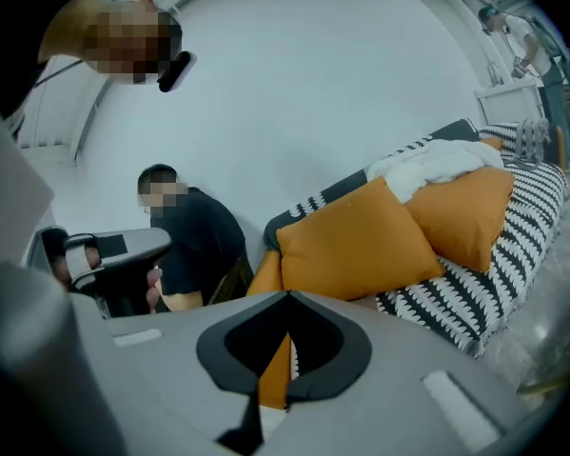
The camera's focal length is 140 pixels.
- Point (174,163) is how far from the camera? (Unit: cm) Return JSON.
- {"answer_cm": 68.1}
- What's the range from the camera to point (199,149)? (Unit: cm) Return JSON.
- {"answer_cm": 64.2}
- Need depth of the orange cushion at (358,242) from the camera. (Unit: cm) Return JSON.
- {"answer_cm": 36.0}
- How far is point (188,173) from me, looking through this camera? (Unit: cm) Return JSON.
- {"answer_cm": 69.3}
- Find the distance between point (377,135) and the camera. (Unit: cm) Return JSON.
- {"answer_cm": 52.3}
